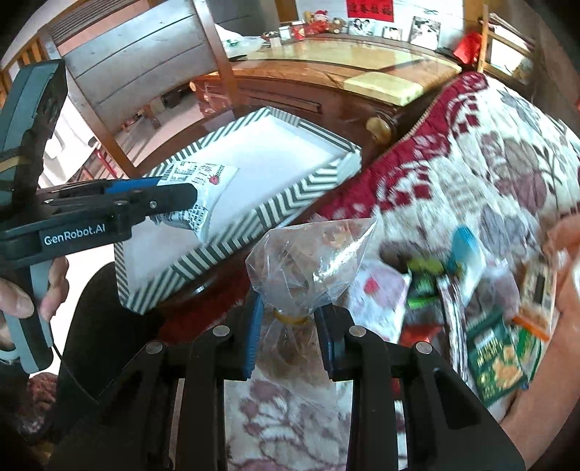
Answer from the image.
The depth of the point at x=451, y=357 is 13 centimeters.
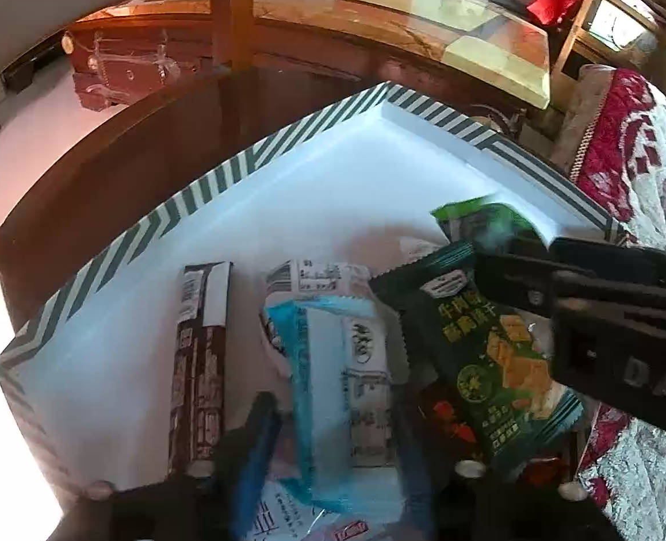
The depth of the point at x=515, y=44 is 54 centimeters.
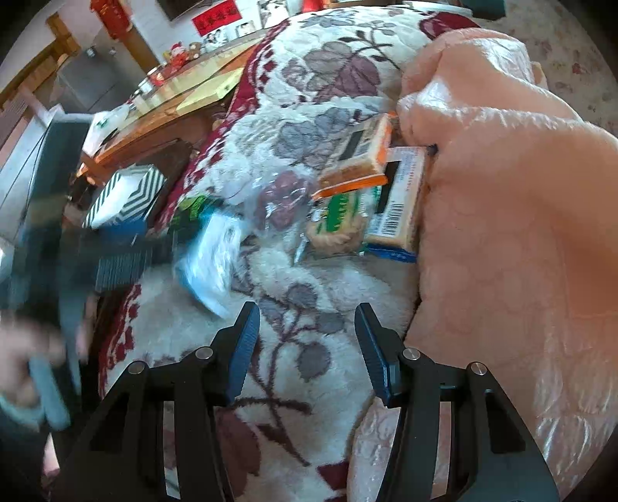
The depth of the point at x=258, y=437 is 14 centimeters.
